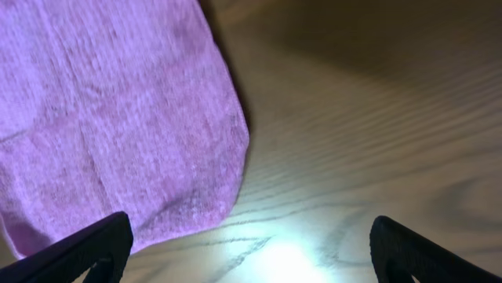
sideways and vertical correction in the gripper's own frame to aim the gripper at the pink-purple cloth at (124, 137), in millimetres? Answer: left by 122 millimeters; down by 29 millimeters
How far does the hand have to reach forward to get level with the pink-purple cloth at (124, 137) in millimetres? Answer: about 153 millimeters
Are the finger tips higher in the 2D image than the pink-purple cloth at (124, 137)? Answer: no
